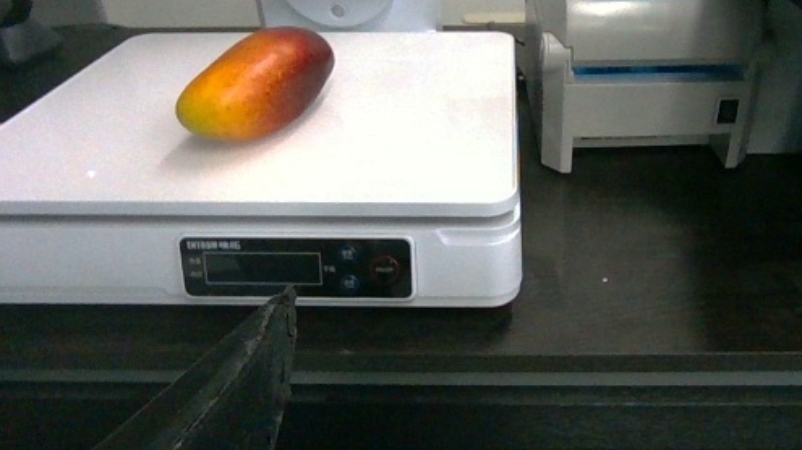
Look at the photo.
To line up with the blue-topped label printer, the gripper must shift right.
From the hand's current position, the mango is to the left.
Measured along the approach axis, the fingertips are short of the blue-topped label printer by 16.3 inches.
